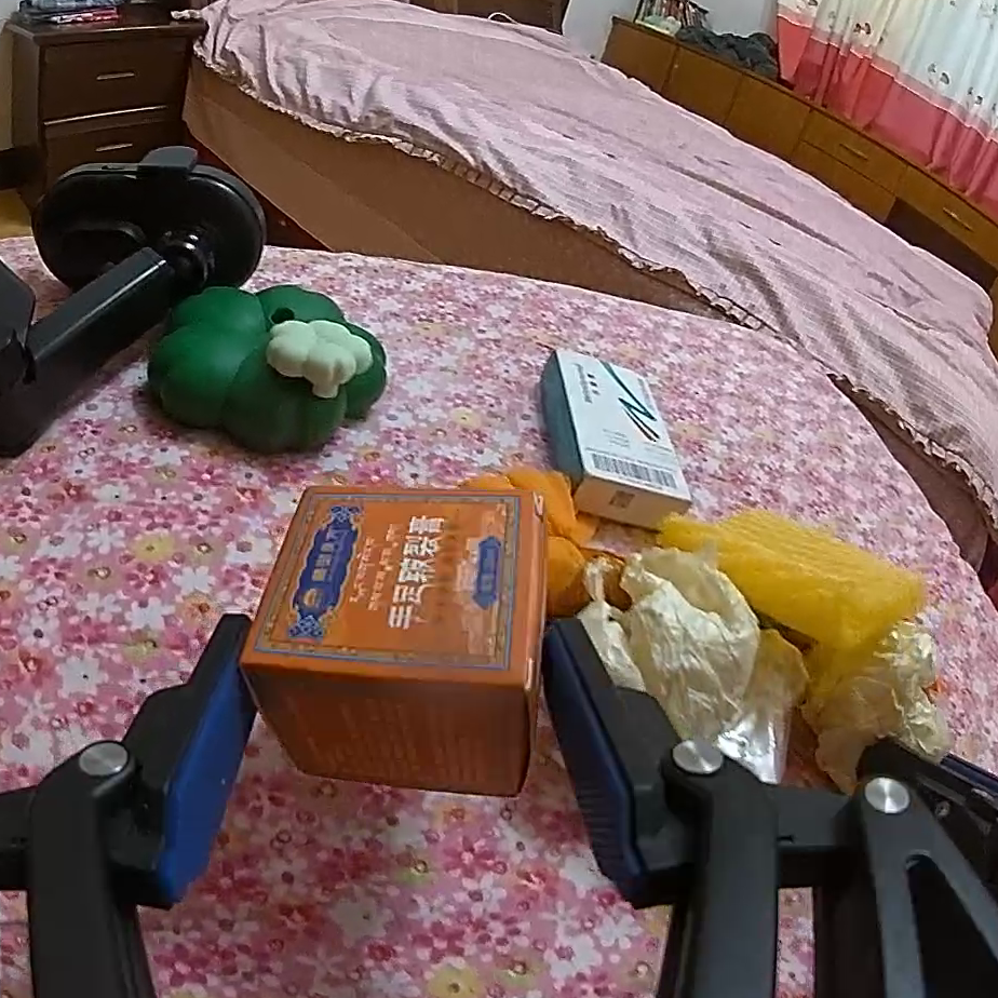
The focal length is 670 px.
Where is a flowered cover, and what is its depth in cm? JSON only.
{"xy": [378, 967], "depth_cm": 12.1}
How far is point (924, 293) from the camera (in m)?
1.041
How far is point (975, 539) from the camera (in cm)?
60.3
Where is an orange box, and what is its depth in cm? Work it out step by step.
Position in the image: (391, 660)
Edges: (253, 624), (539, 645)
Size in pixels = sqrt((539 - 253)^2 + (645 - 624)^2) = 287 px
Physical size: about 4.6 cm
Depth = focal length * physical size / size in pixels = 670 * 4.6 / 287 = 10.7 cm
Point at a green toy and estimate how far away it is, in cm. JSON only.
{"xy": [211, 367], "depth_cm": 23.1}
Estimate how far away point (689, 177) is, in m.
1.148
